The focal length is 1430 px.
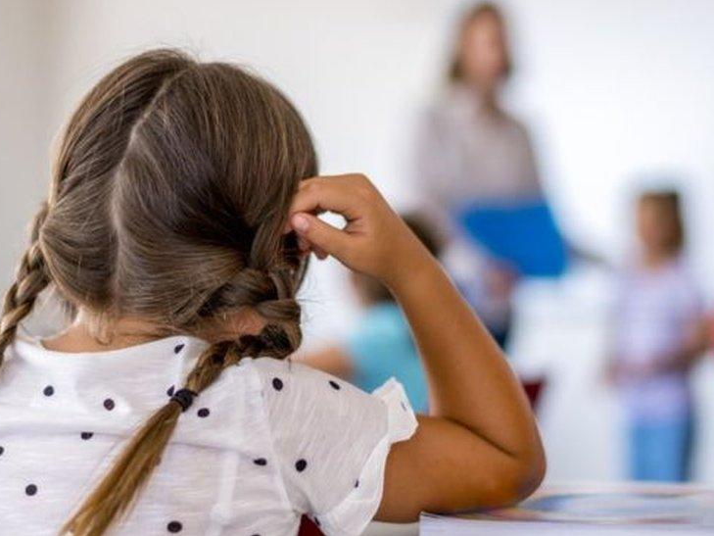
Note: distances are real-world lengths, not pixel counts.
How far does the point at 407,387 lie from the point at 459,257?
6.15ft

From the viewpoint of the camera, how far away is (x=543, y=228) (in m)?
4.33

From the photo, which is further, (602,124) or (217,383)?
(602,124)

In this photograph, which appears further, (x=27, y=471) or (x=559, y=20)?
(x=559, y=20)

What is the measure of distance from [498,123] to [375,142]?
44cm

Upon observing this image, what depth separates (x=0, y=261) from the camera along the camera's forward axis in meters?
4.88

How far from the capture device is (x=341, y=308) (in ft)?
15.3

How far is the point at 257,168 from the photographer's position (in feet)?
2.94

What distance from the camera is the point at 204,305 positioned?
0.92 metres

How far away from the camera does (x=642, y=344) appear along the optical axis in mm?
4166

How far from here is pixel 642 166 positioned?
4.17 metres

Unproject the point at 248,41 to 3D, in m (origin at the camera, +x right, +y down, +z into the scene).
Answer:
(-0.36, -0.76, 4.79)

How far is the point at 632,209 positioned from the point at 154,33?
70.0 inches

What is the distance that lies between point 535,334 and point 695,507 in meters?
3.42

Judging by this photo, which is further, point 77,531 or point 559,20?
point 559,20

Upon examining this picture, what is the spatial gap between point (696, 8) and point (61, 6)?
2267mm

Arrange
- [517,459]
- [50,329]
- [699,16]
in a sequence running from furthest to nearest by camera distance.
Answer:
1. [699,16]
2. [50,329]
3. [517,459]

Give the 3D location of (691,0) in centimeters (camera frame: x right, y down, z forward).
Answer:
(96, -77, 412)

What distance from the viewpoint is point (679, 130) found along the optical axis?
13.5ft

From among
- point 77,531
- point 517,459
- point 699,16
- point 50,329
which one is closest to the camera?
point 77,531

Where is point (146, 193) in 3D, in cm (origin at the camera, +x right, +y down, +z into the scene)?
(-13, -5, 89)

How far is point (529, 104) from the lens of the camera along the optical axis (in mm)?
4322

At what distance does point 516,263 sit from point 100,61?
5.35ft
